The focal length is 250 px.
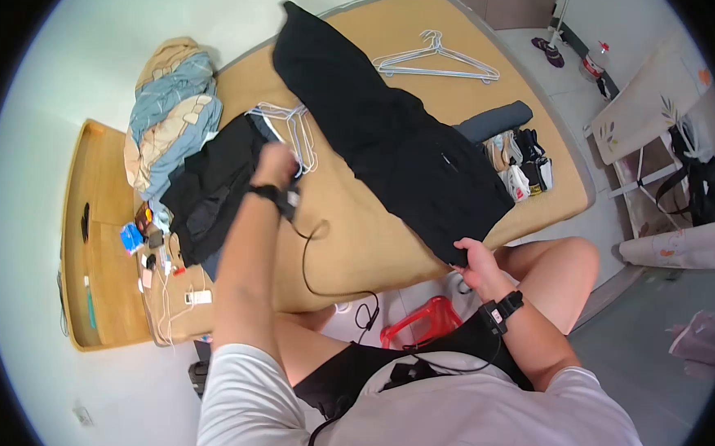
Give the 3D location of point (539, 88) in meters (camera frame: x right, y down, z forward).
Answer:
(0.600, -0.463, 0.580)

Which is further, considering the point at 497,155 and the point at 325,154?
the point at 325,154

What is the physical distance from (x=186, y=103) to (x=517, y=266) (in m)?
1.33

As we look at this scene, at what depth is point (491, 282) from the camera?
1.374 feet

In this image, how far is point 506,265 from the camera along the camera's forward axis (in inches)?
25.28

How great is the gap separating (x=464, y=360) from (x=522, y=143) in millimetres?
556

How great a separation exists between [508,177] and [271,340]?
61.2cm

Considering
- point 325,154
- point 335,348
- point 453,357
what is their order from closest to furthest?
point 453,357
point 335,348
point 325,154

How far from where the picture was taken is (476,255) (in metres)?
0.46

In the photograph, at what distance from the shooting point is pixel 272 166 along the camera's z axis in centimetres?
48.2

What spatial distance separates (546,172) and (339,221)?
0.59m

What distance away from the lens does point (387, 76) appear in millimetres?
702

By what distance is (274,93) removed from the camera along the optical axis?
85.0 centimetres

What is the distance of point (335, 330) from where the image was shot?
1128mm

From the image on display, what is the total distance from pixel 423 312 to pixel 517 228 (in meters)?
0.48

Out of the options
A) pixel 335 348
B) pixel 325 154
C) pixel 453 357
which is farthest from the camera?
pixel 325 154

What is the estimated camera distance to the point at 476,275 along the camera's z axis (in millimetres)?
448

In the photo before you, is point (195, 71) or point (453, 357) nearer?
point (453, 357)

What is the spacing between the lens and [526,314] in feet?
1.17

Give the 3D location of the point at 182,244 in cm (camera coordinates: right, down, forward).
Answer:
(-68.0, 7.4, 79.3)

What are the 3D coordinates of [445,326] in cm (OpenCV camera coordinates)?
(26.5, 31.0, 67.3)

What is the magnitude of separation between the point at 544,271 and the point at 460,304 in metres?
0.50
